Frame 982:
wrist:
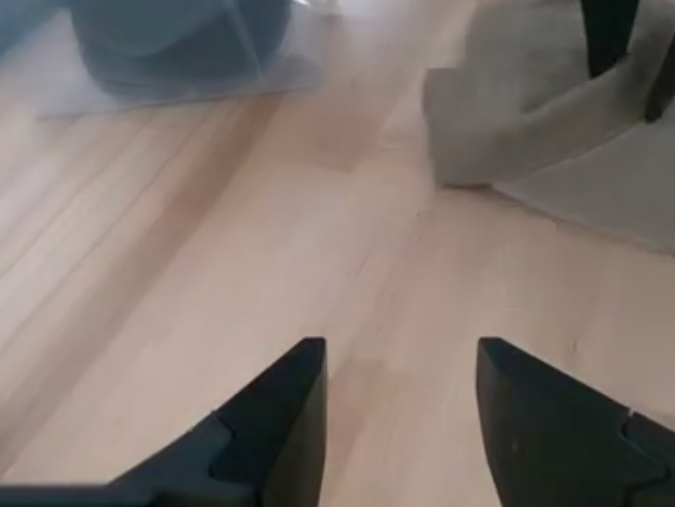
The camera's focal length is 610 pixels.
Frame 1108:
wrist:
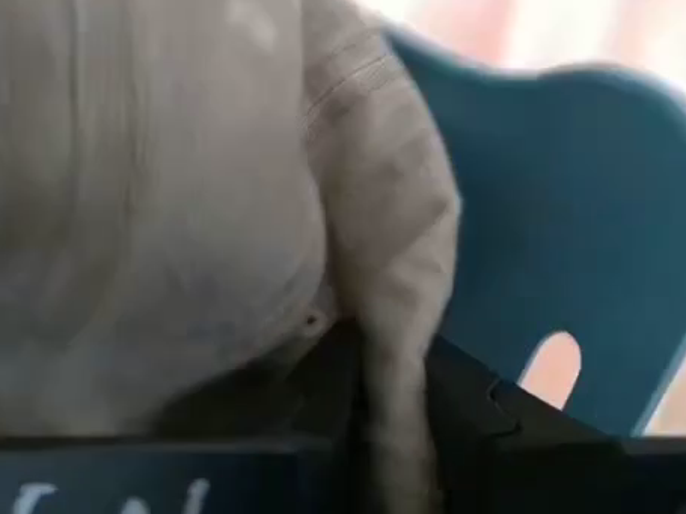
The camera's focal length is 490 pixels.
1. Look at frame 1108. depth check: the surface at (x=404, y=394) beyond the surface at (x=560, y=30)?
No
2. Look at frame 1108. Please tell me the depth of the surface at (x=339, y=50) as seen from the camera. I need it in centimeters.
10.0
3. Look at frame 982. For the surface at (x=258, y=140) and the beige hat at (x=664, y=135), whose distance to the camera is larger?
surface at (x=258, y=140)
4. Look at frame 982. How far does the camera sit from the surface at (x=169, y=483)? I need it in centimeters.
5.9
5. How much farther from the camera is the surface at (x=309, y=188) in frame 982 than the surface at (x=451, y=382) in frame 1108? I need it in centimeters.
26.7
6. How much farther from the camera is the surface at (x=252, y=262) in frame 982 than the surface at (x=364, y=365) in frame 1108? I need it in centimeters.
22.3
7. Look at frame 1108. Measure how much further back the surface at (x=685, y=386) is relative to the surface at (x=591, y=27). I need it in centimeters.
5.0
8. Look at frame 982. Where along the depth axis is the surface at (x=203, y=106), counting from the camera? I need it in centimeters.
40.8
